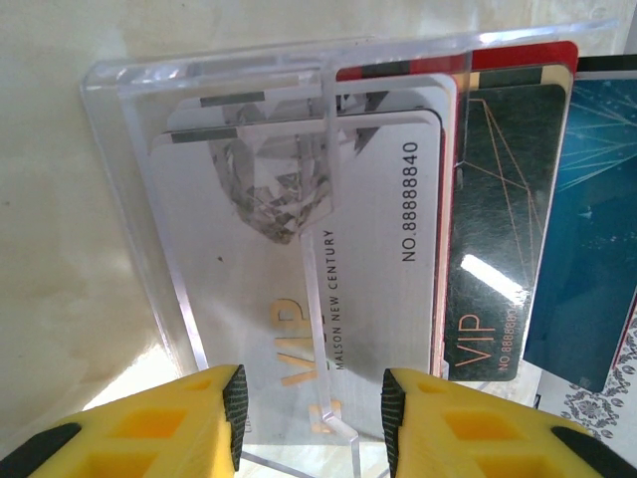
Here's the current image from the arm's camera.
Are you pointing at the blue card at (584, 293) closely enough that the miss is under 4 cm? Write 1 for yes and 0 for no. 0
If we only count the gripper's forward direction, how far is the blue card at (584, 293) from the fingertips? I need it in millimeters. 20 mm
